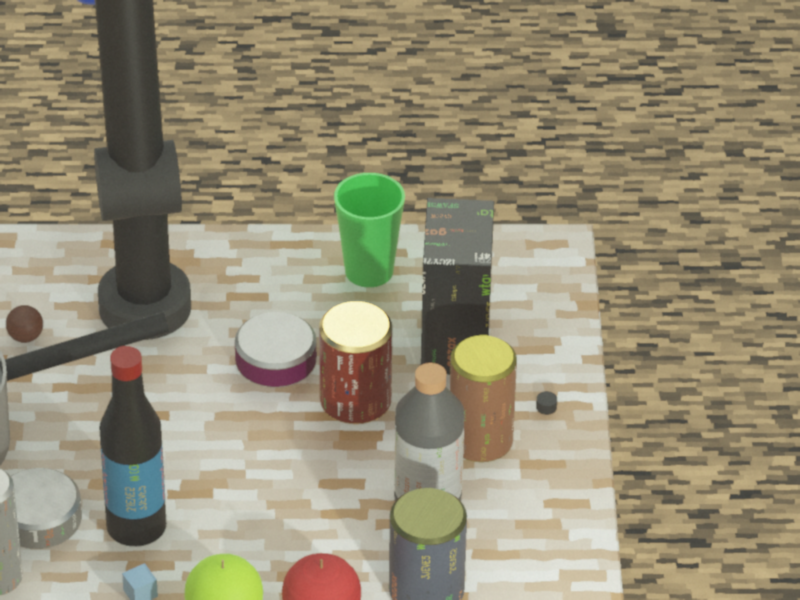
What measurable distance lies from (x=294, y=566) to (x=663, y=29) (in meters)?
2.276

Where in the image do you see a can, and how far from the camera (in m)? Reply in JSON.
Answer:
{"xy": [275, 349], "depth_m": 3.456}

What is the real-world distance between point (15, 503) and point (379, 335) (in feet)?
1.368

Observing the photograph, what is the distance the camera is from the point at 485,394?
3.318 metres

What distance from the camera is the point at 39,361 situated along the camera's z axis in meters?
3.351

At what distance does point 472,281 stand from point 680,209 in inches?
64.80

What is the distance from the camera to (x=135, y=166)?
11.100 ft

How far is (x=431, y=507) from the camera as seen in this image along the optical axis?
3.191 metres

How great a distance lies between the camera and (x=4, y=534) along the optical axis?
319.3 cm

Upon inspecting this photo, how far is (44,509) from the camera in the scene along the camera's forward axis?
328.7cm

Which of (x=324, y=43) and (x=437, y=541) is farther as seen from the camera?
(x=324, y=43)

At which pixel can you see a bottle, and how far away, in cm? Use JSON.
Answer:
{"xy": [429, 435], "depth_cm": 324.7}

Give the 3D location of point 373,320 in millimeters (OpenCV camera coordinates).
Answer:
(-27, 21, 3380)

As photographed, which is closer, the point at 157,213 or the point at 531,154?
the point at 157,213

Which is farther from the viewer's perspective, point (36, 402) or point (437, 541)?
point (36, 402)

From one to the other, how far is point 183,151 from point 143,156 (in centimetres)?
170.4

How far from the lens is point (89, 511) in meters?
3.334

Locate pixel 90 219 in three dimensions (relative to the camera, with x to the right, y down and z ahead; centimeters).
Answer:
(-45.9, -11.9, 496.4)

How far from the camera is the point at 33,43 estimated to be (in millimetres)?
5267
